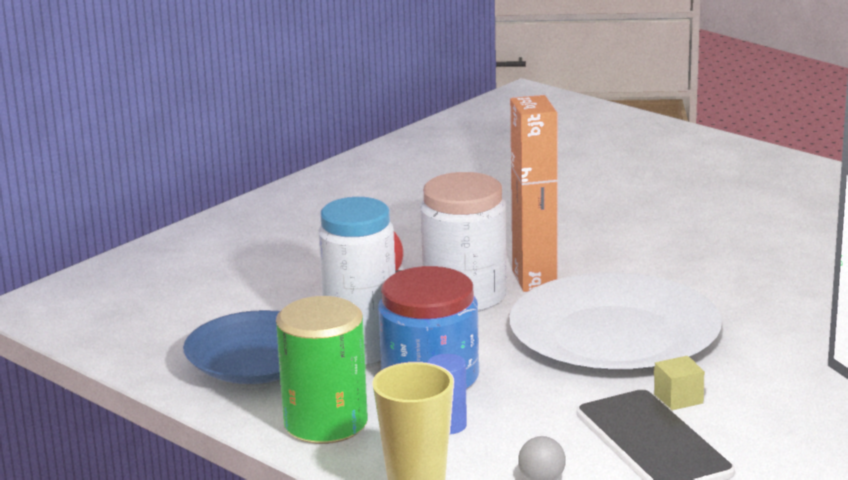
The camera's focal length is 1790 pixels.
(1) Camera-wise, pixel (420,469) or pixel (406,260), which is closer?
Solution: pixel (420,469)
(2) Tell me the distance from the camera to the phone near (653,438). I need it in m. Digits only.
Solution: 1.52
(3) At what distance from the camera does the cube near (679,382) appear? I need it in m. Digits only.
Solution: 1.57
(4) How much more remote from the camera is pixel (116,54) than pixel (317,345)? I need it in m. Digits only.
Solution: 0.43
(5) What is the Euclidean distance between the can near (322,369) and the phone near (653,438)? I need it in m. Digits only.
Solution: 0.29
